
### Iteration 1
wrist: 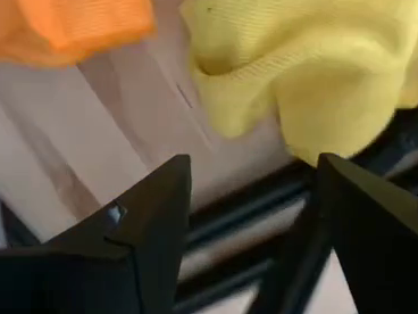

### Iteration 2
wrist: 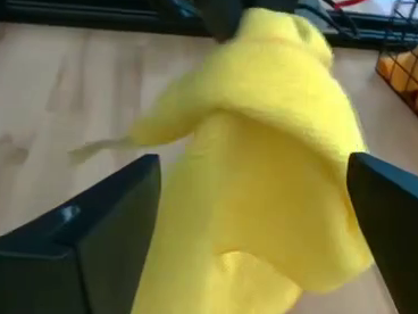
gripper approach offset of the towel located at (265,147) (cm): 1.8
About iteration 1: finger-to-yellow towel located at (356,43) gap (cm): 10.2
